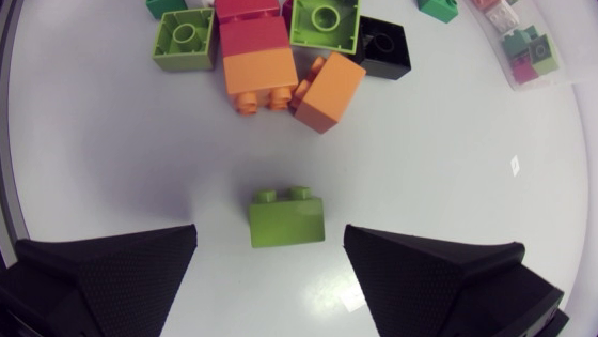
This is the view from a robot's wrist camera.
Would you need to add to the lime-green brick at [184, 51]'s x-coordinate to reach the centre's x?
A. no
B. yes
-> B
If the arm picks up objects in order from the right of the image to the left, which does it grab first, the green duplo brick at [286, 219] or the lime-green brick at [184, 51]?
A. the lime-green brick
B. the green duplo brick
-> B
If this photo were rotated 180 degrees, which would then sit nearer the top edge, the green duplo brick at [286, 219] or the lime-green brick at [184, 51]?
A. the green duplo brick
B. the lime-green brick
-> A
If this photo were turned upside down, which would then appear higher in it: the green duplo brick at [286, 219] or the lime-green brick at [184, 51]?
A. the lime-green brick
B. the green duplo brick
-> B
